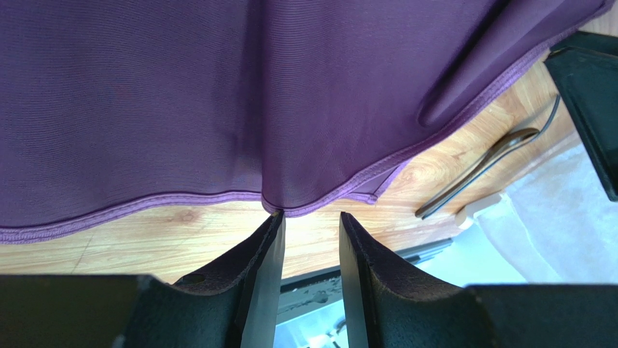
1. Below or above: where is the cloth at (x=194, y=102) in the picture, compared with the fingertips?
above
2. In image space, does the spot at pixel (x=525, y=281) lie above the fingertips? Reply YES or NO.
NO
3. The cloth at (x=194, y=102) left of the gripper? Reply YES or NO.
YES
